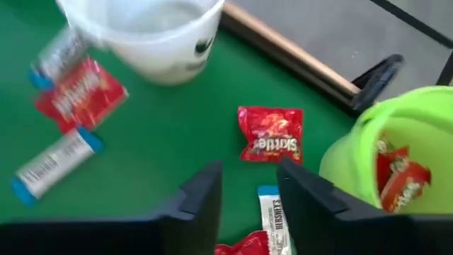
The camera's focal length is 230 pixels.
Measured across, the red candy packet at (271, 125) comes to 7 cm.
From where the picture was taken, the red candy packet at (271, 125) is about 27 cm away.
